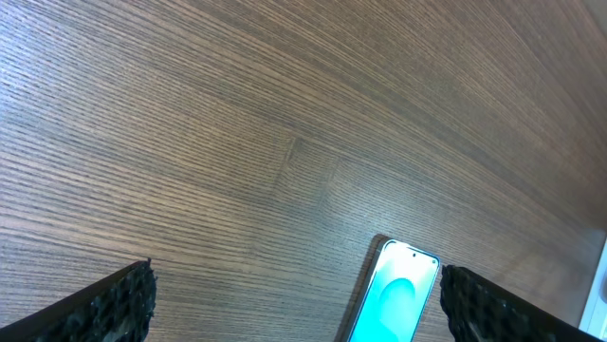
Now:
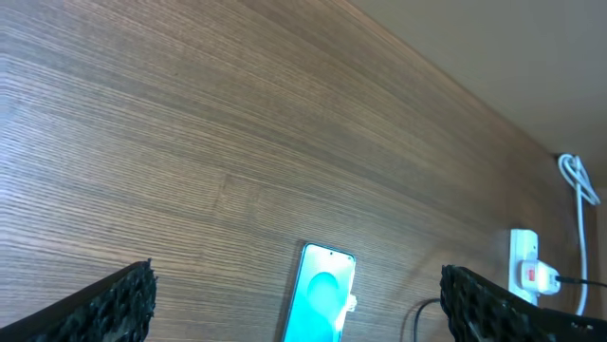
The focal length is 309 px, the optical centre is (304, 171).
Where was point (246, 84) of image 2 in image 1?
out of view
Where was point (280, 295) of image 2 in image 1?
[344, 303]
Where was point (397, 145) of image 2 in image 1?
[514, 115]
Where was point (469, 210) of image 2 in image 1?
[572, 206]
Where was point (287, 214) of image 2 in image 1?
[368, 199]
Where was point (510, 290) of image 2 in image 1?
[590, 301]
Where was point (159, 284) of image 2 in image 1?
[194, 288]
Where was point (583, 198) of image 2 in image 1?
out of view
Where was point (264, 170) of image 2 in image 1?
[347, 135]
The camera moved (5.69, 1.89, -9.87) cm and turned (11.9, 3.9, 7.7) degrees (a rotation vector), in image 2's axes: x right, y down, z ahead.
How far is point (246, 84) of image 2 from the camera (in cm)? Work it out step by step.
Same point in image 1: out of view, so can't triangulate
Depth ~ 32.7 cm
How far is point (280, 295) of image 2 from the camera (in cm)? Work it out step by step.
Same point in image 1: (344, 303)
Lens distortion: small
Corrected for the turn = (344, 303) rotated by (-11.9, -3.9, -7.7) degrees = (350, 379)
Shift in y = 379 - 295 = 84 px
Pixels from centre = 379 - 171 = 208 px
Depth = (focal length * move down - pixels from centre * move ahead) / shift = (309 * 1.89 - 208 * (-9.87)) / 84 = (584.01 - (-2052.96)) / 84 = 2636.97 / 84 = 31.4 cm
